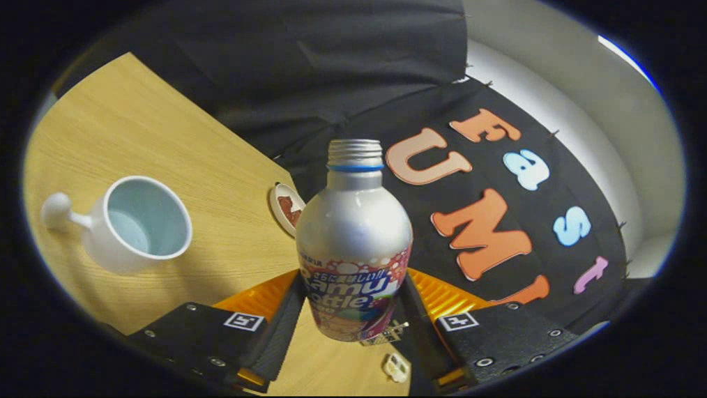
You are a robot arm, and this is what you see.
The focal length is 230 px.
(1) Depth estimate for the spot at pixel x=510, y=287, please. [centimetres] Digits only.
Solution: 57.7
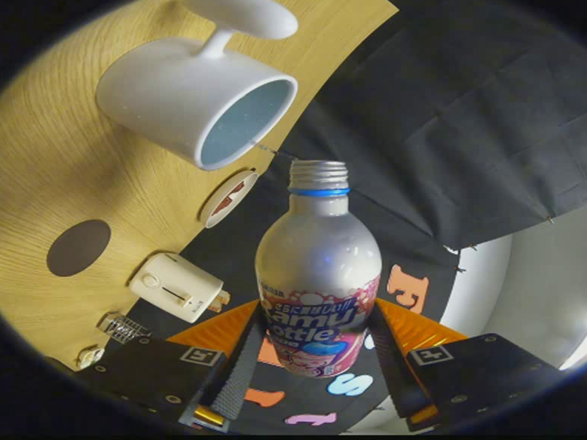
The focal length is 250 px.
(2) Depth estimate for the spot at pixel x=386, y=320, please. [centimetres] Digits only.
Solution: 10.7
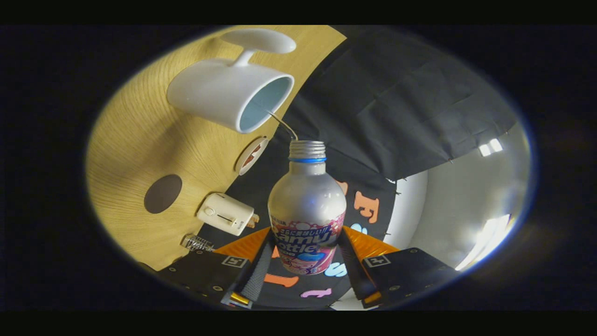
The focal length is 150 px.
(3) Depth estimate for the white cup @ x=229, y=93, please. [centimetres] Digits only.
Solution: 7.6
